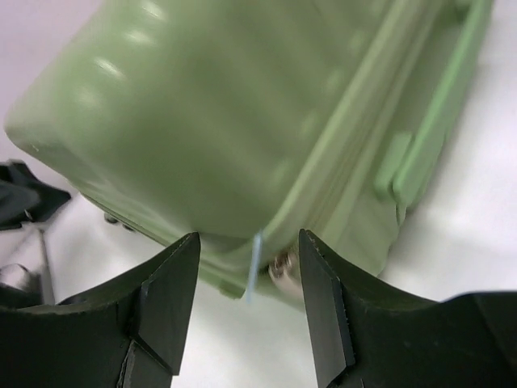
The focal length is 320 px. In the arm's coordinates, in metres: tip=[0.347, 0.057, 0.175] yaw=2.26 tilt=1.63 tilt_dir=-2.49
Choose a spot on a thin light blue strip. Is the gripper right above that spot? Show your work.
Thin light blue strip: at (254, 263)
Going straight down, the gripper lands at: (264, 252)
Gap right in the image ≈ -0.010 m
Gap up in the image ≈ 0.000 m
Image right, in the arm's axes = (cos(yaw), sin(yaw)) = (cos(2.26), sin(2.26)) = (-0.636, 0.772)
Image up, in the arm's axes = (-sin(yaw), cos(yaw)) = (-0.772, -0.636)
Move = gap right × image right + gap up × image up = -0.010 × (-0.636, 0.772) + 0.000 × (-0.772, -0.636) = (0.006, -0.008) m
Goal = tip + move = (0.347, 0.057) + (0.006, -0.008) = (0.353, 0.049) m
Distance to move = √(0.006² + (-0.008)²) = 0.010 m
Lined up (within 0.02 m)? 0.010 < 0.02, so yes
